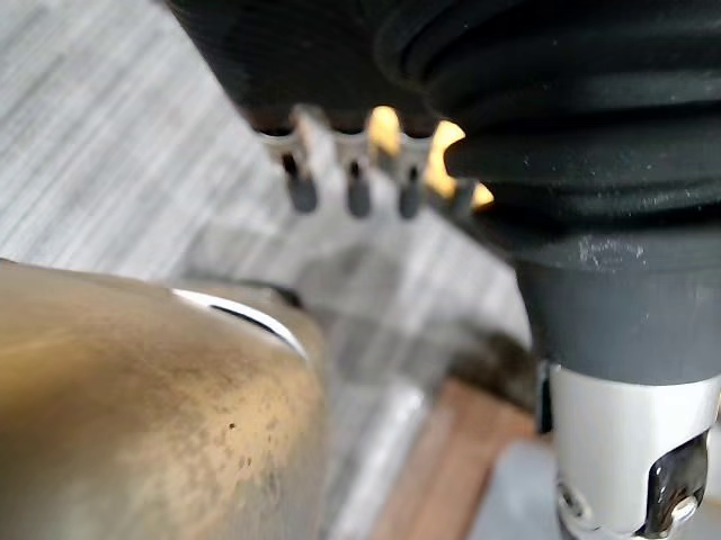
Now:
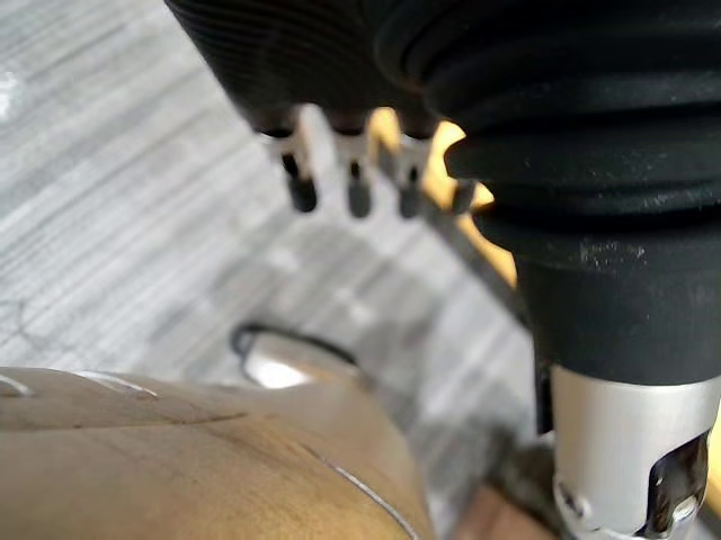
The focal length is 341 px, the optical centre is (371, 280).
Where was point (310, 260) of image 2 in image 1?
[222, 206]
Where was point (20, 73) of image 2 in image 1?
out of view
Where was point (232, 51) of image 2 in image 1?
on the gripper
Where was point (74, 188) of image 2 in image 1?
out of view
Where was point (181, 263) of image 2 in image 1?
[81, 237]
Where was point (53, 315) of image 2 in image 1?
out of view
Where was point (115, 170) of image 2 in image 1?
out of view
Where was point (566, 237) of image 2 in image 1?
on the gripper
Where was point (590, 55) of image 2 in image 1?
on the gripper
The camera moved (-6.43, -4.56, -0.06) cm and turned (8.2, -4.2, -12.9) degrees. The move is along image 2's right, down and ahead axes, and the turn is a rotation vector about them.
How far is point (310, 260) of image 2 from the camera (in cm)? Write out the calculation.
In image 1: (222, 206)
Lens distortion: small
Corrected for the turn = (222, 206) rotated by (-8.2, 4.2, 12.9) degrees = (268, 230)
Disparity in x = 268 - 310 = -42 px
Pixels from centre = 268 - 371 = -103 px
Depth = (focal length × move right - pixels from centre × move ahead) / disparity = (341 × (-6.43) - (-103) × (-0.06)) / (-42) = (-2192.63 - 6.18) / (-42) = -2198.81 / (-42) = 52.4 cm
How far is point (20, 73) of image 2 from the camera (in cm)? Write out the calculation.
In image 1: out of view, so can't triangulate
Estimated depth ≈ 46.8 cm
